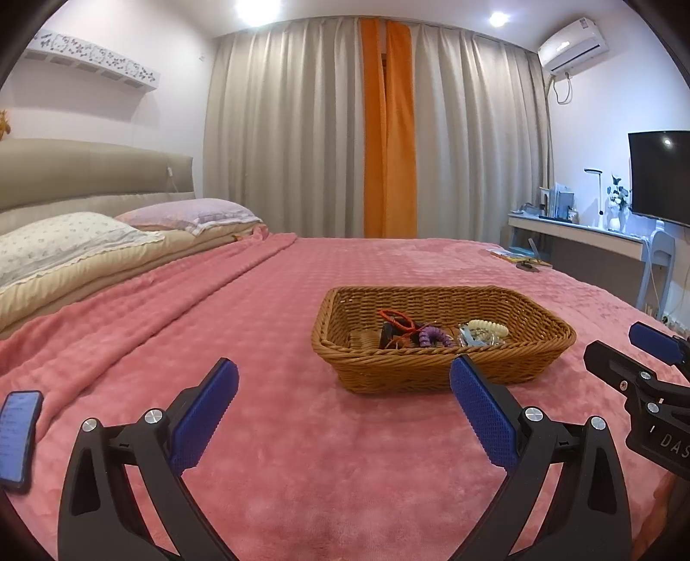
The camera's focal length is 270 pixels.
Q: Estimate how far from the lens the surface at x=297, y=197 is. (in centimetres)
A: 197 centimetres
Q: What's the as-the-crow-flies distance from the surface at x=239, y=186 to the surface at x=489, y=431 in centimetres?
A: 230 centimetres
Q: From the camera, how far is the surface at x=489, y=431 in centimetres?
A: 7 centimetres
Q: Depth of the surface at x=239, y=186 from the viewer in centimetres?
A: 198 centimetres
Q: Can you see whether the surface at x=541, y=146 or the surface at x=171, y=416 is farther from the camera?
A: The surface at x=541, y=146
